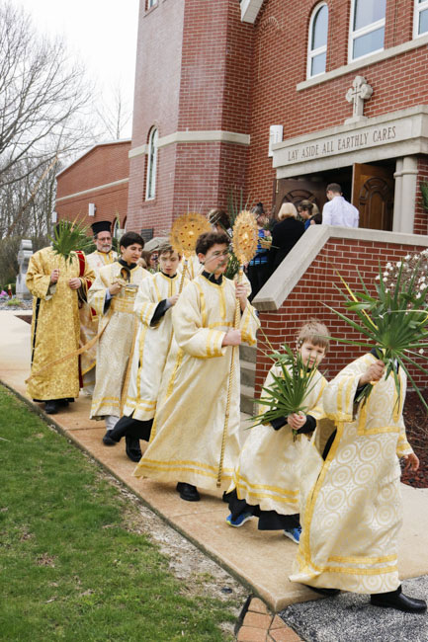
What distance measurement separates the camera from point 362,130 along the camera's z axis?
11.4 m

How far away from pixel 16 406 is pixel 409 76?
26.1 ft

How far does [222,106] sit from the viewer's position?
15375 millimetres

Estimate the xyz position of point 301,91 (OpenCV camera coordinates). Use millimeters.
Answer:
(1746, -4560, 13875)

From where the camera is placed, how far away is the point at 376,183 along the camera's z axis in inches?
440

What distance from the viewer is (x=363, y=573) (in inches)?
136

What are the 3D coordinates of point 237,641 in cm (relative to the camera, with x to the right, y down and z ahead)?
(11, 153, 333)

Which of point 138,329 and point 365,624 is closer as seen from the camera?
point 365,624

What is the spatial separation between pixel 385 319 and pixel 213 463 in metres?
2.32

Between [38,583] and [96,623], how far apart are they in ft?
1.90

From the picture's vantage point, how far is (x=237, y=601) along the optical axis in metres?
3.71

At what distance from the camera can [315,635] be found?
11.0 ft

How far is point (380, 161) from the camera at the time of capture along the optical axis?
11359 millimetres

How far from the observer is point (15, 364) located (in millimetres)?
11398

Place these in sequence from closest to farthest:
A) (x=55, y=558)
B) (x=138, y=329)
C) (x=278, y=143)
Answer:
(x=55, y=558) → (x=138, y=329) → (x=278, y=143)

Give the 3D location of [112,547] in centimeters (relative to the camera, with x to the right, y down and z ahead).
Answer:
(-63, 141, 434)

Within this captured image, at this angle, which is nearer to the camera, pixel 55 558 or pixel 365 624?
pixel 365 624

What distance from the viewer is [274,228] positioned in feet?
29.9

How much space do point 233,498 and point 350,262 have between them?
14.1ft

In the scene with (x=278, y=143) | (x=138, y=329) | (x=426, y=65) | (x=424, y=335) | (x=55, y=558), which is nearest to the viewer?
(x=424, y=335)

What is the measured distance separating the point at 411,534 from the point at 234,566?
136cm

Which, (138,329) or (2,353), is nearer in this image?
(138,329)

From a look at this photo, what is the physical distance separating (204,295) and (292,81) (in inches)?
406
